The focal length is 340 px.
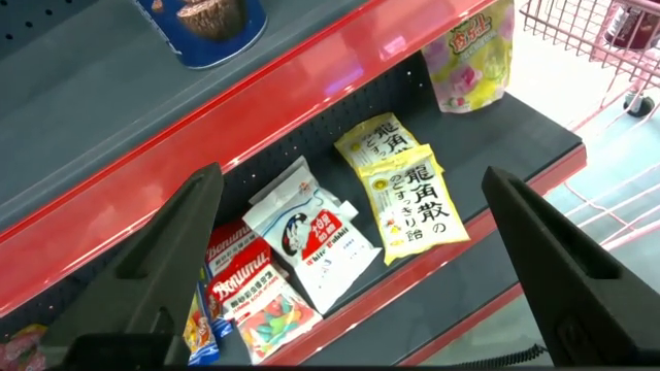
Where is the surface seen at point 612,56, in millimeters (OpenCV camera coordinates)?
(410, -203, 493)

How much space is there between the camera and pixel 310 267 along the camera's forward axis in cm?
54.6

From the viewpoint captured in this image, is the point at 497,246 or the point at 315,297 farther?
the point at 497,246

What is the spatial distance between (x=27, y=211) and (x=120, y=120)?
0.072 m

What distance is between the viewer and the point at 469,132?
2.059 ft

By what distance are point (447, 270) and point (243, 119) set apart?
826 millimetres

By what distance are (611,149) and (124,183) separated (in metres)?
1.290

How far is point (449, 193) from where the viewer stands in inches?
22.68

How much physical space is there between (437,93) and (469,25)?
0.400 feet

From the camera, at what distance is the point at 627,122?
105.2 centimetres

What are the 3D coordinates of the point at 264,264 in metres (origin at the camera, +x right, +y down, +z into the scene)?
(-0.105, 0.113, 0.553)

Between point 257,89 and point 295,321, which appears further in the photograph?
point 295,321

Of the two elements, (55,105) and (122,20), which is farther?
(122,20)

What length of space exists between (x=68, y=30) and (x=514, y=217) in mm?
455

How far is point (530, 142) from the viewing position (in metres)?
0.581

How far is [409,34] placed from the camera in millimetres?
215

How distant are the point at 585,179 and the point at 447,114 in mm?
652

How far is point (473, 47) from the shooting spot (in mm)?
578

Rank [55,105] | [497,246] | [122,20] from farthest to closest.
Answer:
[497,246] > [122,20] > [55,105]

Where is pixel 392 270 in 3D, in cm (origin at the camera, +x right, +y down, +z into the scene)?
(10.0, 12.0, 54.2)

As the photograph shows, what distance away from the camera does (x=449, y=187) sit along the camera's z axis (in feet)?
1.911

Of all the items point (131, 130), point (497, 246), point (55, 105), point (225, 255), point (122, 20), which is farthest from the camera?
point (497, 246)

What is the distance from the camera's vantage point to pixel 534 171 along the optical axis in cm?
55.4
